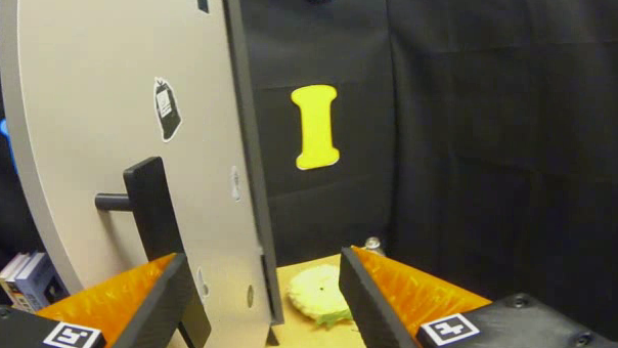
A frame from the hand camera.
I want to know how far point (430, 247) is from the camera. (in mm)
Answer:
Roughly 1052 mm from the viewpoint.
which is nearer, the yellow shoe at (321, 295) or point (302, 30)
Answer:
The yellow shoe at (321, 295) is closest.
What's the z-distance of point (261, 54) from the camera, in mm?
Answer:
That's 848 mm.
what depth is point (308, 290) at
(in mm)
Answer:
Somewhere near 692 mm.
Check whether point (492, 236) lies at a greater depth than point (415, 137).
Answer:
No.
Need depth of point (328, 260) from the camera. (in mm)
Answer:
That's 939 mm.
